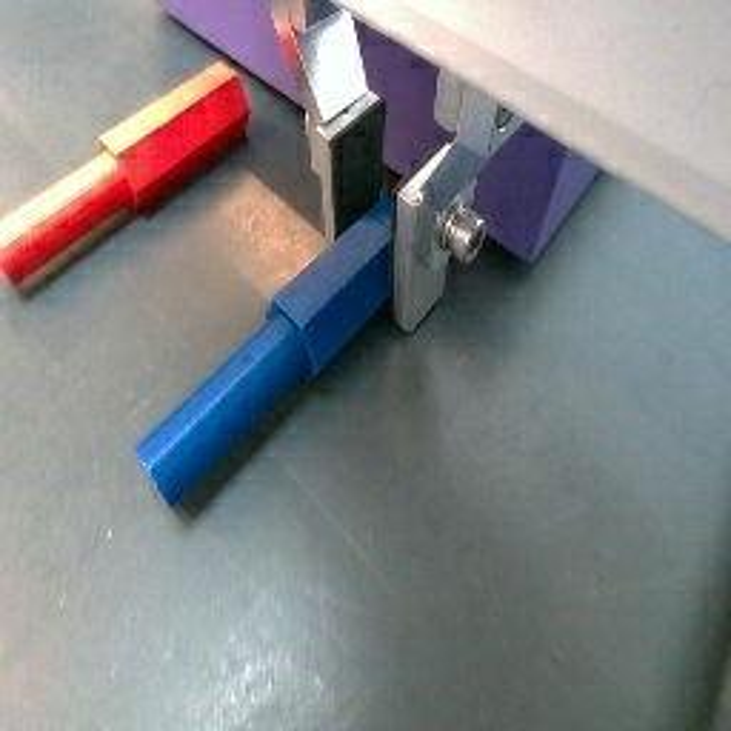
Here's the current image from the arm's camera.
In this picture, how far from the camera is the red peg at (72, 207)?
The range from the camera to the red peg at (72, 207) is 15 cm.
What's farther from the viewpoint: the blue peg at (272, 372) or the point at (184, 132)?
Comparing the blue peg at (272, 372) with the point at (184, 132), the object at greater depth is the point at (184, 132).
The point at (67, 269) vs the point at (169, 438): is the first one farther from the camera? Answer yes or no.
yes
